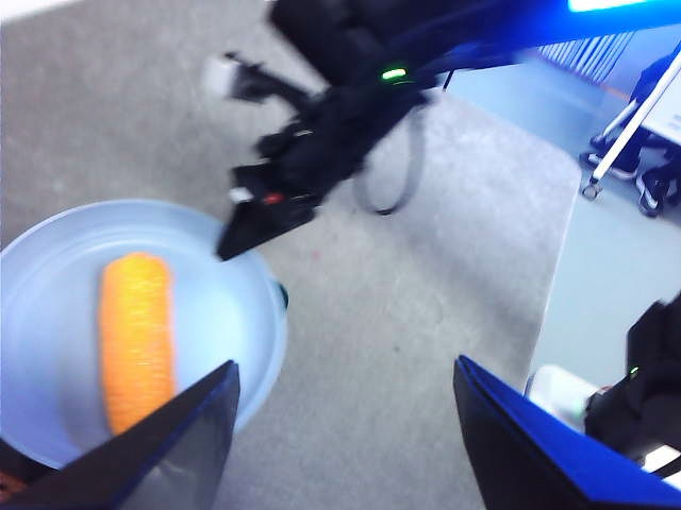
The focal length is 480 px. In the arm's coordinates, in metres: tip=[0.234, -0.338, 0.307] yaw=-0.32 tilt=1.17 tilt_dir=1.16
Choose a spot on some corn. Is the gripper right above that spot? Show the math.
Corn: at (136, 335)
Spot straight below the gripper: below the image
Error right in the image: about -0.106 m
Error up in the image: about 0.123 m
Image right, in the arm's axes = (cos(yaw), sin(yaw)) = (cos(-0.32), sin(-0.32)) = (0.949, -0.315)
Image up, in the arm's axes = (-sin(yaw), cos(yaw)) = (0.315, 0.949)
Move = error right * image right + error up * image up = -0.106 * (0.949, -0.315) + 0.123 * (0.315, 0.949) = (-0.062, 0.150) m
New position = tip + move = (0.234, -0.338) + (-0.062, 0.150) = (0.172, -0.188) m
Length of the move = sqrt((-0.062)^2 + 0.150^2) = 0.162 m
Lined up (within 0.02 m)? 0.162 >= 0.02, so no
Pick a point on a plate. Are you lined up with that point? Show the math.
Plate: at (225, 308)
Spot straight below the gripper: below the image
Error right in the image: about -0.059 m
Error up in the image: about 0.176 m
Image right, in the arm's axes = (cos(yaw), sin(yaw)) = (cos(-0.32), sin(-0.32)) = (0.949, -0.315)
Image up, in the arm's axes = (-sin(yaw), cos(yaw)) = (0.315, 0.949)
Move = error right * image right + error up * image up = -0.059 * (0.949, -0.315) + 0.176 * (0.315, 0.949) = (-0.001, 0.186) m
New position = tip + move = (0.234, -0.338) + (-0.001, 0.186) = (0.233, -0.152) m
Length of the move = sqrt((-0.001)^2 + 0.186^2) = 0.186 m
Lined up (within 0.02 m)? 0.186 >= 0.02, so no
